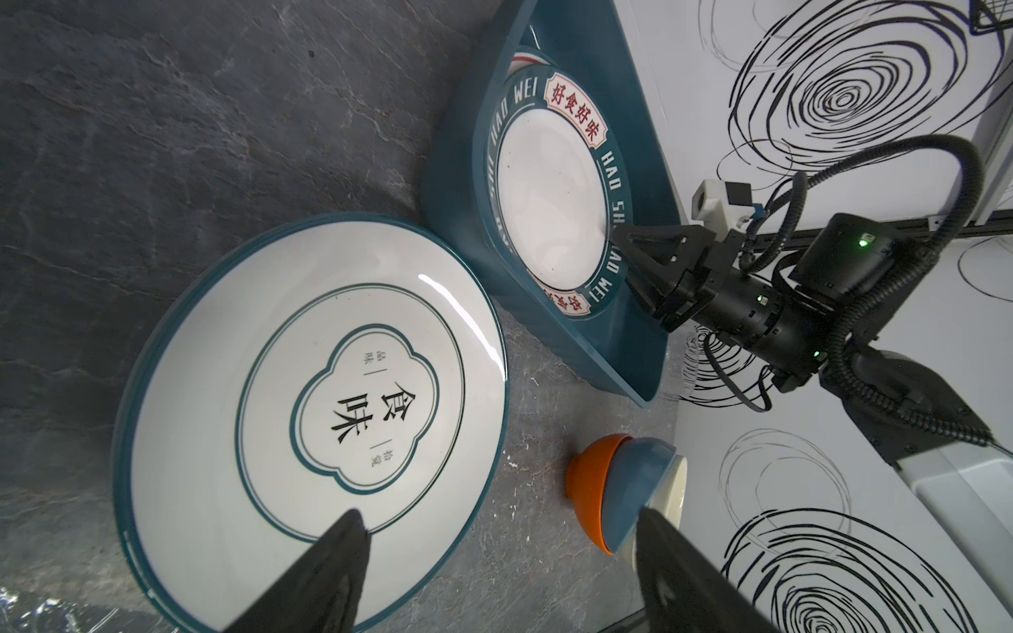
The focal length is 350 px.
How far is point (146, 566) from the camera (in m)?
0.116
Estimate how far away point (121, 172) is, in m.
0.133
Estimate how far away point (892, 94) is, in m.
0.495
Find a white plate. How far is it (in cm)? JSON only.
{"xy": [314, 396], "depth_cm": 17.1}
